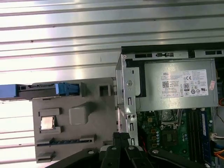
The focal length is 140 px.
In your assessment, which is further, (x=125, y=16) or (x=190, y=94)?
(x=125, y=16)

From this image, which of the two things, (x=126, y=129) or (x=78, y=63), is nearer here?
(x=126, y=129)

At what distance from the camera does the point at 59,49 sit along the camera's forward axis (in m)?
0.382

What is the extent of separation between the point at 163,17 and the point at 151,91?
0.281 metres

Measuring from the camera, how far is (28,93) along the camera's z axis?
0.722ft

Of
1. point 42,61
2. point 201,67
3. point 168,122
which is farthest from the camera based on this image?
point 42,61

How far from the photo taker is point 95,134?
0.366 m

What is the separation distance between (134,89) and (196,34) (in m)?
0.320

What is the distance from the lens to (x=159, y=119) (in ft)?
1.173

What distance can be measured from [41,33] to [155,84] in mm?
342

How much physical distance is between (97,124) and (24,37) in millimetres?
314

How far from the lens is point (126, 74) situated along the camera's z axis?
8.19 inches

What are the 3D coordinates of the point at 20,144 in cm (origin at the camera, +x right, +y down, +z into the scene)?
(-24.5, 15.7, 36.9)

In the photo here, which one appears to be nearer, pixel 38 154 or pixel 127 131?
pixel 127 131

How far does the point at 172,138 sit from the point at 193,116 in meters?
0.077

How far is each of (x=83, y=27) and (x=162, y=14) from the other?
228 millimetres

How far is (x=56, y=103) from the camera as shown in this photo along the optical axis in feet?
1.199

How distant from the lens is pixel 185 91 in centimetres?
22.2

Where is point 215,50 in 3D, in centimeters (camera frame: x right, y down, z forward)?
(16.4, -5.5, 21.6)

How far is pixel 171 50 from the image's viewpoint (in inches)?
8.40

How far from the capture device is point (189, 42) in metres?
0.392

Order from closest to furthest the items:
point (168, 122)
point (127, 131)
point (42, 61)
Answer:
point (127, 131), point (168, 122), point (42, 61)

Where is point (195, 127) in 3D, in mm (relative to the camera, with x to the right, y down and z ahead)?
(219, 110, 356)
